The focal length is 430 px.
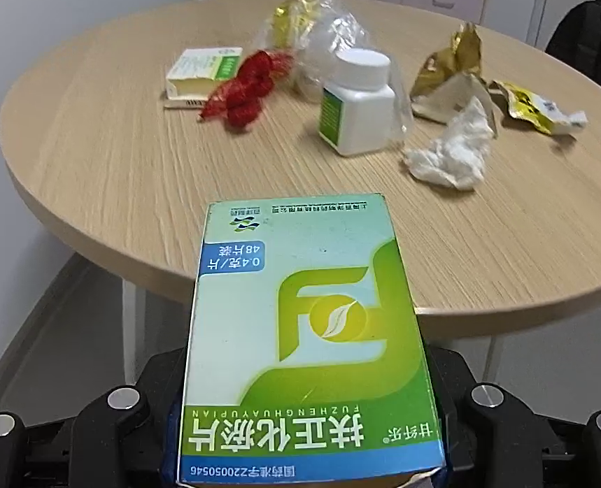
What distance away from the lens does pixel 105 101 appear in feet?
1.121

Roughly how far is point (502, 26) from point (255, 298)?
2.570 meters

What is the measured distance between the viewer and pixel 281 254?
9.7 cm

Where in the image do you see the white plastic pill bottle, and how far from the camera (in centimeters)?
(357, 102), 26.1 centimeters

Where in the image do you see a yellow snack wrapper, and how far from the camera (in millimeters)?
(534, 109), 353 millimeters

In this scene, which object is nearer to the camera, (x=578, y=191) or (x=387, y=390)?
(x=387, y=390)

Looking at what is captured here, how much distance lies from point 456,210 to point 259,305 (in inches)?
7.67

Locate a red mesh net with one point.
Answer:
(248, 91)

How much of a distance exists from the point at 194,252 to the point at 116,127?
0.533 ft

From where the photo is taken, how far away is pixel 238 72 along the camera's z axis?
0.325 metres

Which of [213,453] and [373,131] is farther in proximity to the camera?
[373,131]

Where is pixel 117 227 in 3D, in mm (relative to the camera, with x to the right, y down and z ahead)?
(-99, -8, 220)

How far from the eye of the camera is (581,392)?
0.927m

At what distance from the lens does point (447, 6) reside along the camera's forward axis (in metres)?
1.644

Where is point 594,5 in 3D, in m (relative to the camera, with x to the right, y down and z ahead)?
(0.826, -0.647, 0.853)

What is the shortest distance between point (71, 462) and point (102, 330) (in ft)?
3.524

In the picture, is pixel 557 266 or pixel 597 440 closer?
pixel 597 440

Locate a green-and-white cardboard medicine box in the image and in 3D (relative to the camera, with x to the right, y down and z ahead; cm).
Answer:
(308, 349), at (0.1, 2.0, 8.2)

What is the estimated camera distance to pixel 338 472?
2.57 inches

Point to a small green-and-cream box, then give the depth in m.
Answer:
(199,76), 0.338 m

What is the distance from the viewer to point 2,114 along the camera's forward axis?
324 millimetres

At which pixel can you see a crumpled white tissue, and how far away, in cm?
(451, 151), 25.5 cm

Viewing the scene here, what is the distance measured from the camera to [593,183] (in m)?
0.293
